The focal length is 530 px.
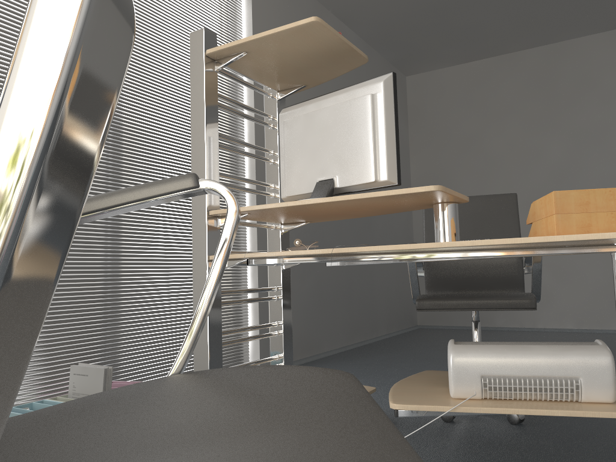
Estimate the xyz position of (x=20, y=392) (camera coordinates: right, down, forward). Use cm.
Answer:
(-119, 67, 221)

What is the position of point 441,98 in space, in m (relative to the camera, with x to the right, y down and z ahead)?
(1.55, -1.53, 6.18)

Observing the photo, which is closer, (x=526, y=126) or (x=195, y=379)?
(x=195, y=379)

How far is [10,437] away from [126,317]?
7.66 feet

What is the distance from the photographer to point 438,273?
2.75 m

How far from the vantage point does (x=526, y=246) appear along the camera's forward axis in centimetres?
151

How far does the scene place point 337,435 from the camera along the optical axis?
1.20 feet

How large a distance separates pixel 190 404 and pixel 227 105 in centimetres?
325

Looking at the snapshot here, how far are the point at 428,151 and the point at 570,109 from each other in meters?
1.52

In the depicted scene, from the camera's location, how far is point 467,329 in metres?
5.81

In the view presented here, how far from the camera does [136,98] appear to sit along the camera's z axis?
9.39 ft

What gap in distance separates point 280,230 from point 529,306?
1.07 m

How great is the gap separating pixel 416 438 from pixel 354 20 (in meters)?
3.97

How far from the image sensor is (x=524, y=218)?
222 inches

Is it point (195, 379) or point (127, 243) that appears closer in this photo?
point (195, 379)

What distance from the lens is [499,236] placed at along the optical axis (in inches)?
107

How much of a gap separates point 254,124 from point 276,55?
1.72 m

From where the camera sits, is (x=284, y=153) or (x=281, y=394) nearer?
(x=281, y=394)

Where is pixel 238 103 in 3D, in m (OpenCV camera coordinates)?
(-0.28, -0.51, 2.14)

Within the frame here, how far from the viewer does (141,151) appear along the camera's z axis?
286 centimetres

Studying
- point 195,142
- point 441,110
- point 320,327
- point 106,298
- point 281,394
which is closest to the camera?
point 281,394

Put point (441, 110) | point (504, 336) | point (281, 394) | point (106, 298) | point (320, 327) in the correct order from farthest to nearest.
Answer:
point (441, 110) > point (504, 336) > point (320, 327) > point (106, 298) > point (281, 394)

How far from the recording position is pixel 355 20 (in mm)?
4945
